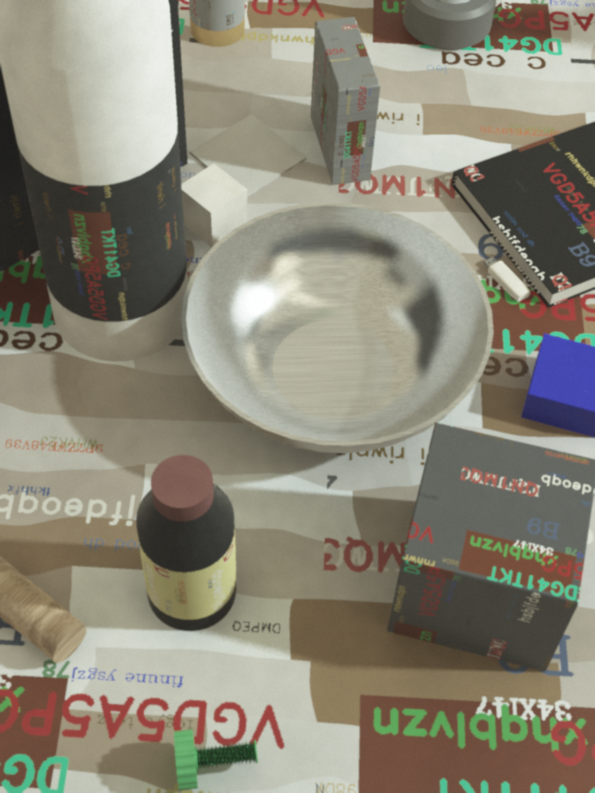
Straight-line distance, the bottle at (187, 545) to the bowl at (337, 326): 9.4 inches.
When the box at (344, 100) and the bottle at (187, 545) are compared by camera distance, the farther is the box.
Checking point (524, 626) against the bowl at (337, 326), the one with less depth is point (524, 626).
